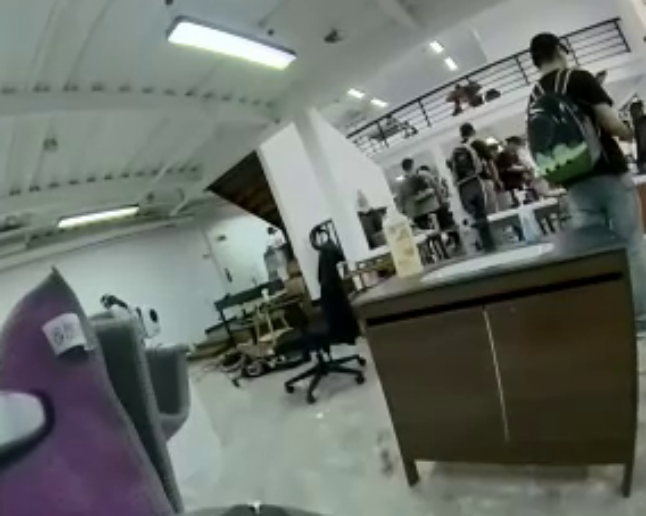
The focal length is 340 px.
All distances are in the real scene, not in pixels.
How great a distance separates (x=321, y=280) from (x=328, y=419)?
3.074ft

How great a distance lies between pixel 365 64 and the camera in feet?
11.796

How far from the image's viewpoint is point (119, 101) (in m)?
2.607

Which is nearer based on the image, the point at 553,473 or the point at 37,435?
the point at 37,435

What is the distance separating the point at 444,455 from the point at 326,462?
66.2 centimetres

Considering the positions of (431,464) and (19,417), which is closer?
(19,417)

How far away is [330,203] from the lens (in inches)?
162.90

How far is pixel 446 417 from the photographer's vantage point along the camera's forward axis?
41.11 inches

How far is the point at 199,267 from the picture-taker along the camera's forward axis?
548.2 cm

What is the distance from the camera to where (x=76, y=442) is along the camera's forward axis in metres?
0.112

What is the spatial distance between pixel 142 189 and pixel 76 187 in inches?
37.18

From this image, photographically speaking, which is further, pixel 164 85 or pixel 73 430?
pixel 164 85

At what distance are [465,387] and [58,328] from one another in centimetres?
110.9

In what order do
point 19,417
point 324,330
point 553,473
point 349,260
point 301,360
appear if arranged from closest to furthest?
point 19,417 → point 553,473 → point 324,330 → point 301,360 → point 349,260

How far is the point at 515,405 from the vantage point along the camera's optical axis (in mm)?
935

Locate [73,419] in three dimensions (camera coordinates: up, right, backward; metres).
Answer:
(-0.069, -0.111, -0.116)

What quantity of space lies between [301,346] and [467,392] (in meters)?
1.527

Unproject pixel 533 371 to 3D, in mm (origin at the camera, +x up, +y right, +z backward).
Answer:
(-293, 611, -899)

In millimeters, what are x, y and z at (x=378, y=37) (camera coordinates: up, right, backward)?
(2278, 624, -3447)

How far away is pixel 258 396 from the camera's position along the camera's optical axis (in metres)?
2.737

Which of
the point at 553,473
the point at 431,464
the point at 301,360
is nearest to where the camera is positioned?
the point at 553,473

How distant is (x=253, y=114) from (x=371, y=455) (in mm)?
3794

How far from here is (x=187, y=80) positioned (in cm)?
299.4
